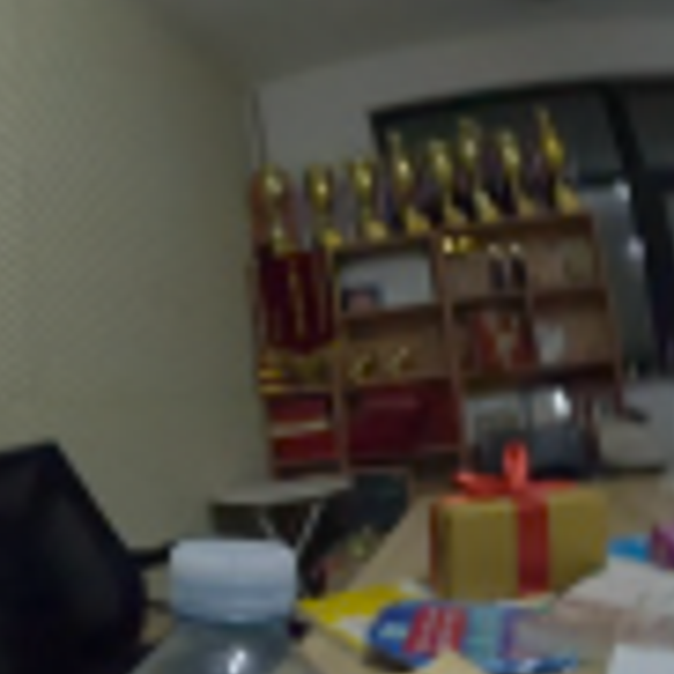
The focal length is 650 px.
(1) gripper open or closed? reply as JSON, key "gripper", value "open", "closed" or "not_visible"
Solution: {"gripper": "not_visible"}
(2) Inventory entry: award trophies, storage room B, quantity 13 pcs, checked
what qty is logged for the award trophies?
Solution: 13 pcs
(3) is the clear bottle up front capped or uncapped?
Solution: Capped
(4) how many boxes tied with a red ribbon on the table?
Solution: There is one box tied with a red ribbon.
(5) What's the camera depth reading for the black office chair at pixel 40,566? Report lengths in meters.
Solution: 1.37 m
